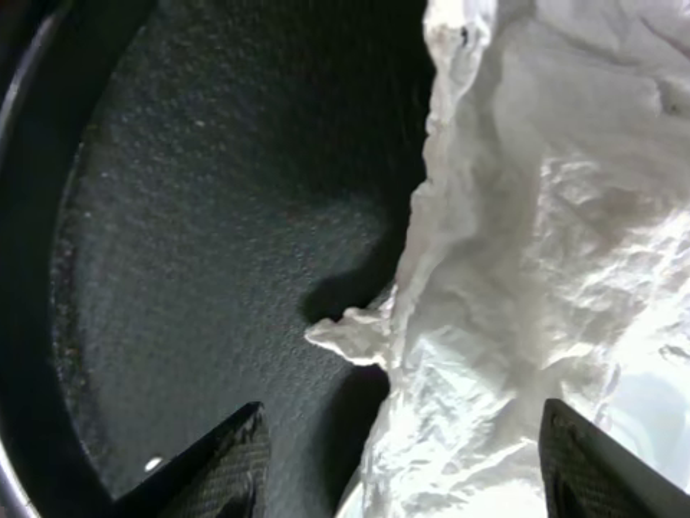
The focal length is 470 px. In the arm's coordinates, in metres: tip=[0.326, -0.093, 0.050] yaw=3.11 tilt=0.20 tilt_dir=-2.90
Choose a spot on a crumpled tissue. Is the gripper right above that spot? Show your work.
Crumpled tissue: pixel (595, 216)
Where the gripper would land: (396, 396)
Gap right in the picture: about 0.036 m
Gap up in the picture: about 0.043 m
Picture right, in the arm's axes = (cos(yaw), sin(yaw)) = (cos(3.11), sin(3.11)) = (-1.000, 0.032)
Picture up, in the arm's axes = (-sin(yaw), cos(yaw)) = (-0.032, -1.000)
Move = gap right * picture right + gap up * picture up = 0.036 * (-1.000, 0.032) + 0.043 * (-0.032, -1.000) = (-0.037, -0.042) m
New position = tip + move = (0.326, -0.093) + (-0.037, -0.042) = (0.289, -0.135) m
Length of the move = sqrt((-0.037)^2 + (-0.042)^2) = 0.056 m
Lined up (within 0.02 m)? 0.056 >= 0.02, so no
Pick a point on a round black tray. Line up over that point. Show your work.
Round black tray: pixel (193, 216)
Where the gripper would land: (396, 396)
Gap right in the picture: about -0.049 m
Gap up in the picture: about 0.029 m
Picture right, in the arm's axes = (cos(yaw), sin(yaw)) = (cos(3.11), sin(3.11)) = (-1.000, 0.032)
Picture up, in the arm's axes = (-sin(yaw), cos(yaw)) = (-0.032, -1.000)
Move = gap right * picture right + gap up * picture up = -0.049 * (-1.000, 0.032) + 0.029 * (-0.032, -1.000) = (0.048, -0.031) m
New position = tip + move = (0.326, -0.093) + (0.048, -0.031) = (0.374, -0.124) m
Length of the move = sqrt(0.048^2 + (-0.031)^2) = 0.057 m
Lined up before moving (within 0.02 m)? 0.057 >= 0.02, so no
